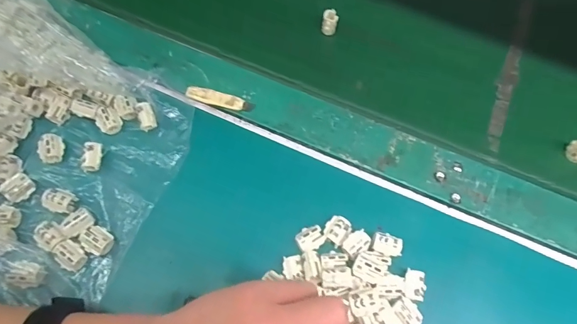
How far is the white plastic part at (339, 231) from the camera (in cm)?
31.9
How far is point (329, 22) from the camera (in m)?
0.401
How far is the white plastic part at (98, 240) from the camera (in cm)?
30.5
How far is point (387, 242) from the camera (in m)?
0.316
